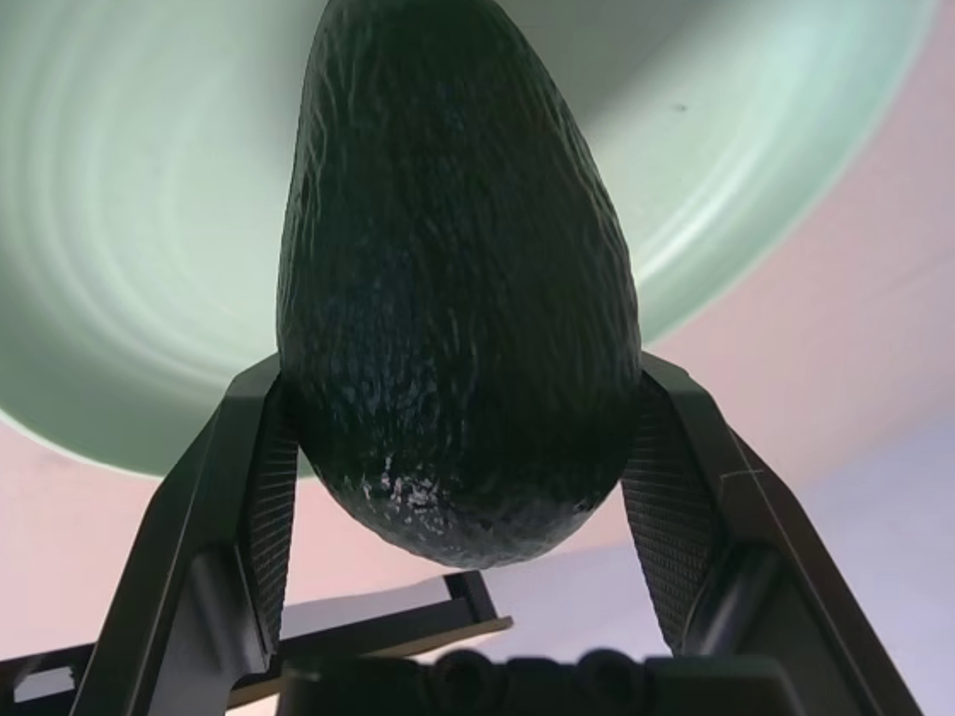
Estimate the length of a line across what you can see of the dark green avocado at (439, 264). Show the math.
Actual size ≈ 5.1 cm
Endpoints: (280, 264), (628, 264)
Apparent size = 628 - 280 = 348 px
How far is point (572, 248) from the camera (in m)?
0.090
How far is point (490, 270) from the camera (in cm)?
8.8
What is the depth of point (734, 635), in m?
0.084
